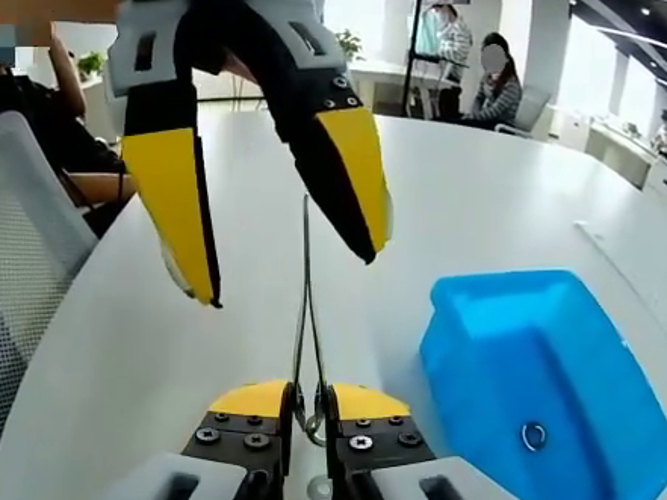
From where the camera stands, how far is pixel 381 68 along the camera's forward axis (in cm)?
211.2

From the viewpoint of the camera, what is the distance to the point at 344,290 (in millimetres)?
227

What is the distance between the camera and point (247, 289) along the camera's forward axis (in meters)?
0.218

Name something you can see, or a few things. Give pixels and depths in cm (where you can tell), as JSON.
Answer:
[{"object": "tweezers", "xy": [307, 325], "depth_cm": 19.9}, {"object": "blue container", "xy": [613, 476]}]

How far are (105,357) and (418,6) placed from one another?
200.8 centimetres

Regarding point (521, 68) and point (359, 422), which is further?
point (521, 68)

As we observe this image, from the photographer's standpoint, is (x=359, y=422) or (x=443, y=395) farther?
(x=443, y=395)

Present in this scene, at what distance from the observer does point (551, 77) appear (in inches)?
117.61

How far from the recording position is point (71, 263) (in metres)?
0.212

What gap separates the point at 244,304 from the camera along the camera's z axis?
206mm

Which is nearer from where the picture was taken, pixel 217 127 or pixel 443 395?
pixel 443 395

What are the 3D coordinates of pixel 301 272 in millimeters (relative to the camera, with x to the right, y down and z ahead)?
(-24, 17, 238)

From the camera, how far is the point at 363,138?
10.0 centimetres

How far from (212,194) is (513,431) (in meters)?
0.340

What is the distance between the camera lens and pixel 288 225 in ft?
0.944

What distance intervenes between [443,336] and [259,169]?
30.9cm

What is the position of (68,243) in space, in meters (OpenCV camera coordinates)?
(-0.233, -0.003, 0.212)

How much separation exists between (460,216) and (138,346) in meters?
0.323
